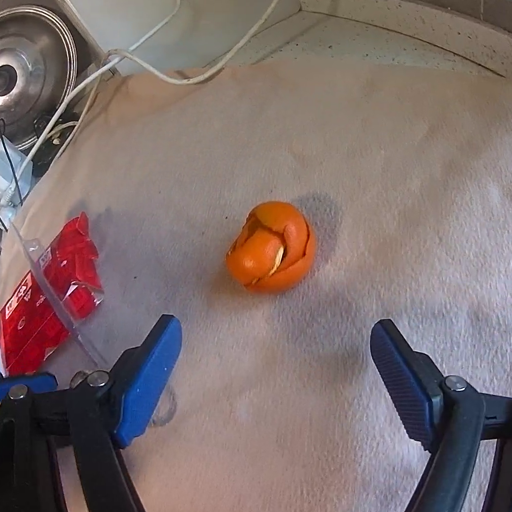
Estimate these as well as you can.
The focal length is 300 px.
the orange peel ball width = 4.1 cm
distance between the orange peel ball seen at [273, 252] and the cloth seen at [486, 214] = 11.9 cm
